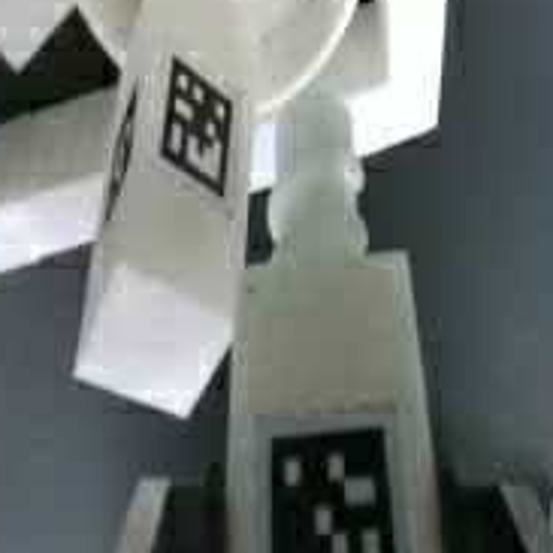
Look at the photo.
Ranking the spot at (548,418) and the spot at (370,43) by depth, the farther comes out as the spot at (548,418).
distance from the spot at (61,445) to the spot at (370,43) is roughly 28 cm
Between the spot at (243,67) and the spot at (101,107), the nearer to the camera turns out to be the spot at (243,67).
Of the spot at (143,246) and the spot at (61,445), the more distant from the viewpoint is the spot at (61,445).
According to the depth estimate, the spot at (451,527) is 8 cm from the camera.
